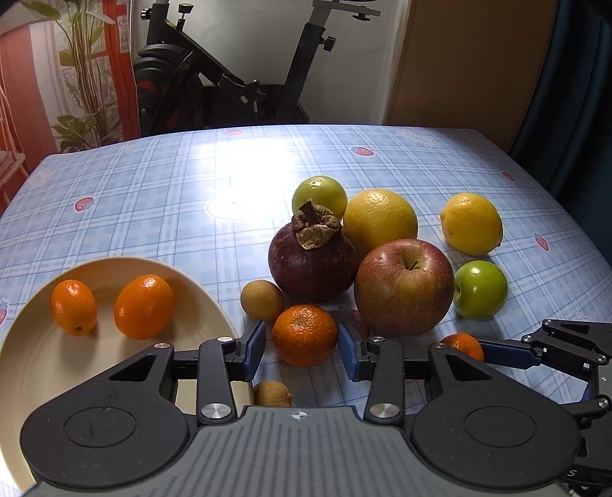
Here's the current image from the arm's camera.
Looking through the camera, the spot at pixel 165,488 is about 3.6 cm away.
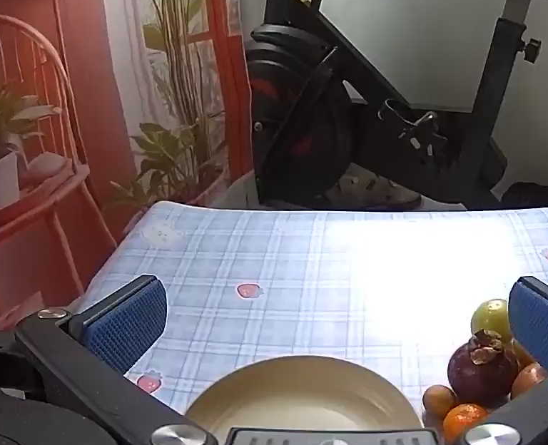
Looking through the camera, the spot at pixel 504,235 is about 60.9 cm away.
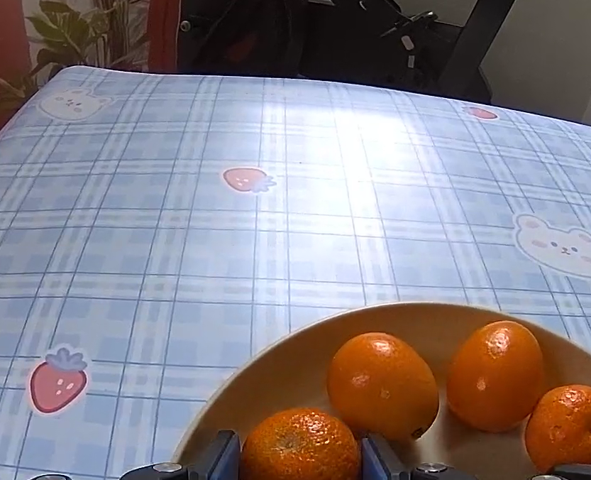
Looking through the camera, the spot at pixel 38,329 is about 21.3 cm away.
